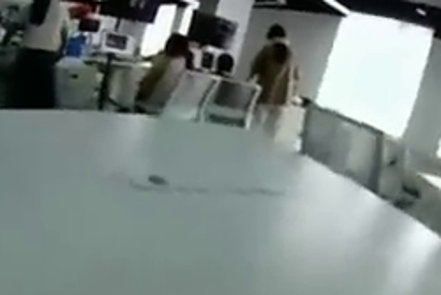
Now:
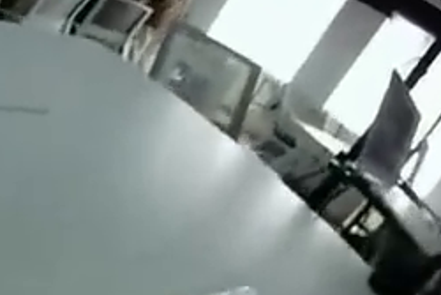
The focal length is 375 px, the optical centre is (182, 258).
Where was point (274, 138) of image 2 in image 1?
[403, 193]
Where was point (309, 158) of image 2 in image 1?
[438, 205]
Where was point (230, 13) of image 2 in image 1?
[331, 76]
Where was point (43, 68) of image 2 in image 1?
[261, 156]
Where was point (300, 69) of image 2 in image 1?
[409, 120]
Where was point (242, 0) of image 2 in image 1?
[339, 61]
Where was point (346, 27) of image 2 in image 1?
[438, 68]
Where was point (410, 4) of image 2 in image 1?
out of view
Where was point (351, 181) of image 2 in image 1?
out of view
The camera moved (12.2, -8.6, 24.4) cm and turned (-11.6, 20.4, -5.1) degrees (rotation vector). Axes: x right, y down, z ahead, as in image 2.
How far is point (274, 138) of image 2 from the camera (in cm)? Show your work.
Same point in image 1: (403, 193)
Lens distortion: too large to triangulate
Depth by eye ≈ 176.4 cm
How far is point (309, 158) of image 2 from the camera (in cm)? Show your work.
Same point in image 1: (438, 205)
Lens distortion: too large to triangulate
Depth by eye ≈ 164.3 cm
